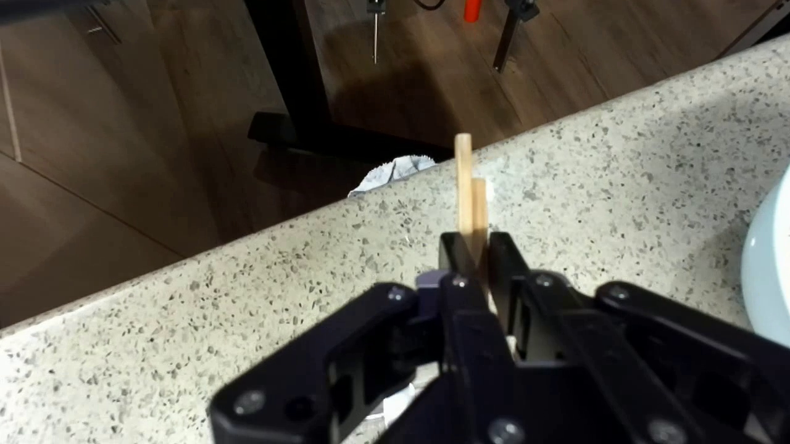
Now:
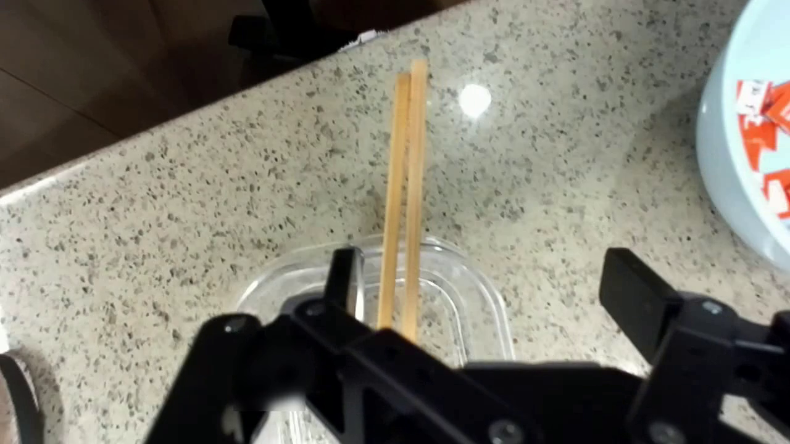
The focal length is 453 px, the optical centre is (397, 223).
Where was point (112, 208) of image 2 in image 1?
[152, 339]
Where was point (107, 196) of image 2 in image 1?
[148, 326]
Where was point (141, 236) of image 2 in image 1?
[178, 370]
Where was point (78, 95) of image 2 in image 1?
[107, 195]
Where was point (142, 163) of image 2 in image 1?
[186, 292]
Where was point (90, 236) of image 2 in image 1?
[125, 369]
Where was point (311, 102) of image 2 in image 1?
[357, 234]
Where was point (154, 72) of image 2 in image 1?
[175, 164]
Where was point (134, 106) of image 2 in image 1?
[156, 200]
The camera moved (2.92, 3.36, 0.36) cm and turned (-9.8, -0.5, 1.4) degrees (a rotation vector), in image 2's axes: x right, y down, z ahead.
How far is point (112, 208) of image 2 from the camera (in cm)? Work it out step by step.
Same point in image 1: (152, 339)
Lens distortion: small
With the camera's turn undone = (152, 339) rotated by (9.8, 0.5, -1.4) degrees = (166, 264)
Parallax in y = 264 - 208 = 56 px
Pixels from centre = 264 - 223 = 41 px
Depth = (focal length · move down - pixels from centre · move ahead) / parallax = (453 · 3.36 - 41 · 0.36) / 56 = (1522.08 - 14.76) / 56 = 1507.32 / 56 = 26.9 cm
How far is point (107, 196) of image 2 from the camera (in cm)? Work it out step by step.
Same point in image 1: (148, 326)
Lens distortion: small
With the camera's turn undone = (148, 326) rotated by (9.8, 0.5, -1.4) degrees = (161, 252)
Parallax in y = 252 - 196 = 56 px
Pixels from centre = 252 - 223 = 29 px
Depth = (focal length · move down - pixels from centre · move ahead) / parallax = (453 · 3.36 - 29 · 0.36) / 56 = (1522.08 - 10.44) / 56 = 1511.64 / 56 = 27.0 cm
